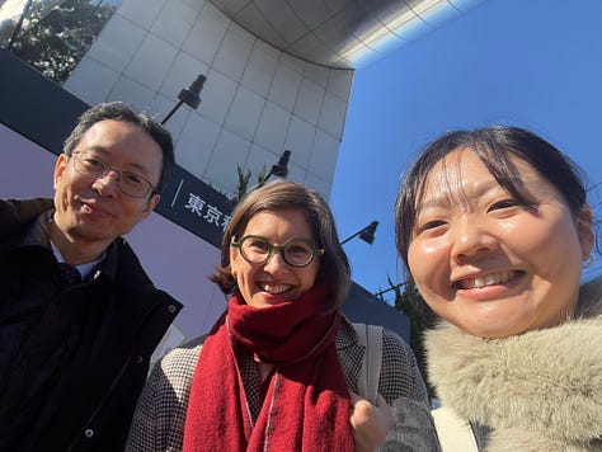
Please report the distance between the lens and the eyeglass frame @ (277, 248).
85.9 centimetres
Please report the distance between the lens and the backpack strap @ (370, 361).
82.3 centimetres
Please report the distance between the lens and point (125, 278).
99.6 centimetres
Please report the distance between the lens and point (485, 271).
62.4 centimetres
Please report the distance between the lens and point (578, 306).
62.3 centimetres
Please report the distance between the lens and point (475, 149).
69.3 centimetres
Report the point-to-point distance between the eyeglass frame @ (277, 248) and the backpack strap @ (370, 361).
22.0 centimetres
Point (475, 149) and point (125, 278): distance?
64.5 centimetres
